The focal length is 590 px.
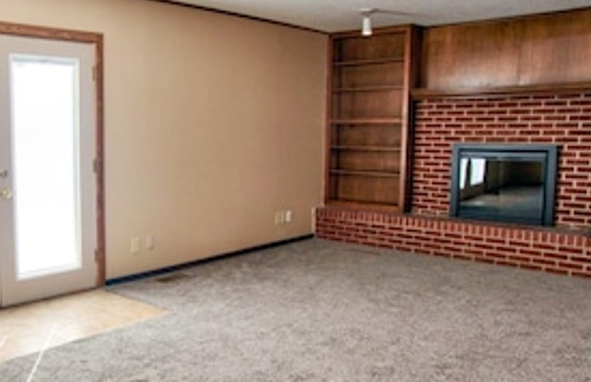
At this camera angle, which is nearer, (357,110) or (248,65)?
(248,65)

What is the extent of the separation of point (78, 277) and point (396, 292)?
8.10 ft

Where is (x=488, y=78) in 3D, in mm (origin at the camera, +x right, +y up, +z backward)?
(1791, 1107, -6455)

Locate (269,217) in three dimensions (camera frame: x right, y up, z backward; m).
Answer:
(-0.33, -0.29, -6.35)

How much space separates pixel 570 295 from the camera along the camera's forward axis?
5101 millimetres

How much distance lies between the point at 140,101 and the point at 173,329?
6.53 feet

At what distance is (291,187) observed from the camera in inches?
262

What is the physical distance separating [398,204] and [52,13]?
422cm

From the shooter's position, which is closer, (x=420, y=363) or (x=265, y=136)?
(x=420, y=363)

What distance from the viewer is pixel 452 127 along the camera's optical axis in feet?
21.9

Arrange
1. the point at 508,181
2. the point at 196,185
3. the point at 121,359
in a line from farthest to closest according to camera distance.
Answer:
the point at 508,181 > the point at 196,185 > the point at 121,359

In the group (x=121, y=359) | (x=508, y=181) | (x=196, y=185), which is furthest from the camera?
(x=508, y=181)

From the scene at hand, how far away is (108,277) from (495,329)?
2.75 meters

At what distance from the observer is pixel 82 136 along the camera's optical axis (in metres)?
4.24

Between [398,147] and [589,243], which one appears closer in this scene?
[589,243]

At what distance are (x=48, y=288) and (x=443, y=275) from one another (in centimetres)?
336

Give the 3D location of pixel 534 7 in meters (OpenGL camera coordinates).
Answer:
(1.97, 1.60, -5.83)

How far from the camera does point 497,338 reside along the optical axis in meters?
3.94

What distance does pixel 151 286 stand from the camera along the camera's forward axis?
462 cm

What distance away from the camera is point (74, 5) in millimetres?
4131

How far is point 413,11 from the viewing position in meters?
5.87

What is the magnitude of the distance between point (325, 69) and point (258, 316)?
381 centimetres

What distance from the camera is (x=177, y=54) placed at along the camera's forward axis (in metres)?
5.03
